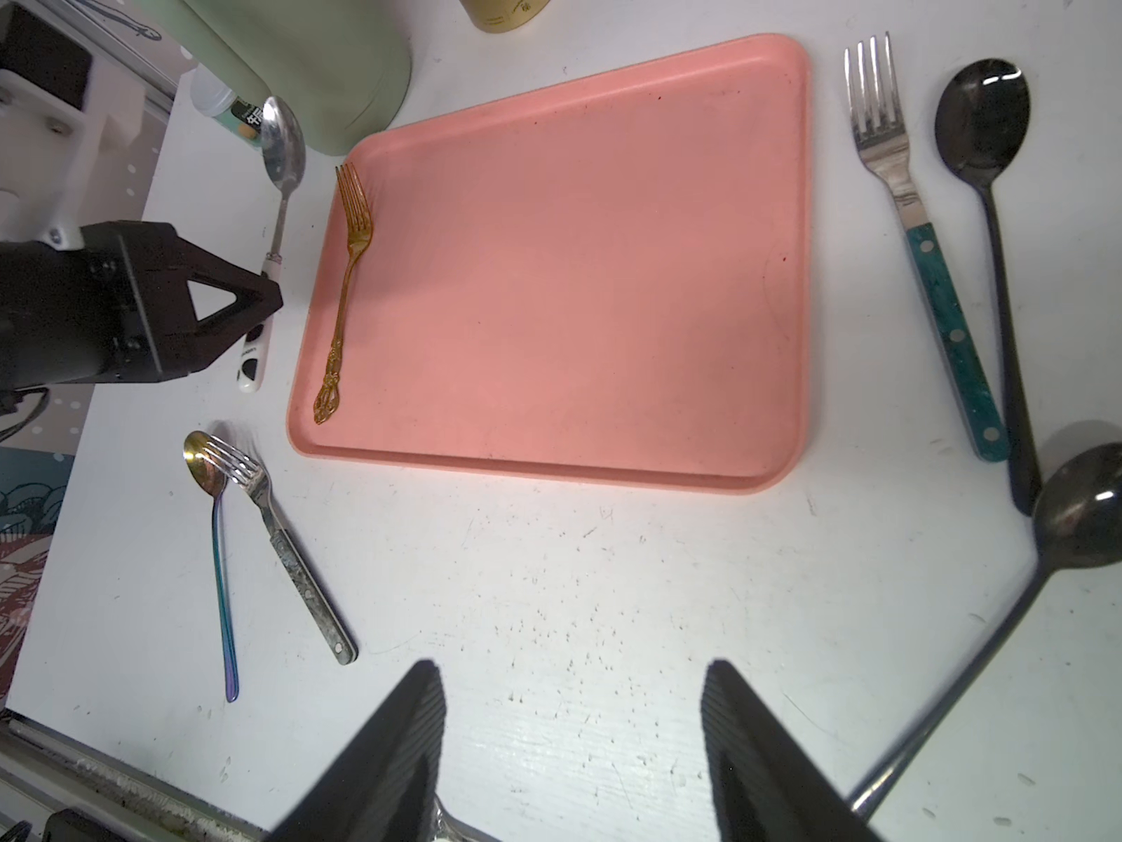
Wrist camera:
Prompt: Measuring in pixels up from the bottom edge of the photo, is the silver fork at [225, 457] at a greater height than the black spoon at [982, 118]?
(A) yes
(B) no
Response: (B)

Prompt: Turn the image upside down: which of the silver fork at [225, 457] or the black spoon at [982, 118] would now appear higher?
(A) the black spoon
(B) the silver fork
Response: (B)

Prompt: Suppose a fan blew on the silver fork at [225, 457] from the side that faces away from the centre of the picture. Which way would it get pushed, right or left?
(A) right
(B) left
Response: (A)

Prompt: If the hand sits mid-frame, which side of it, left or right, has more room to spare because of the silver fork at [225, 457]?
(A) right
(B) left
Response: (A)

Prompt: In a depth map where nearer surfaces are rendered brighter, which of the black spoon at [982, 118] or the silver fork at [225, 457] would appear brighter?
(A) the silver fork
(B) the black spoon
Response: (B)

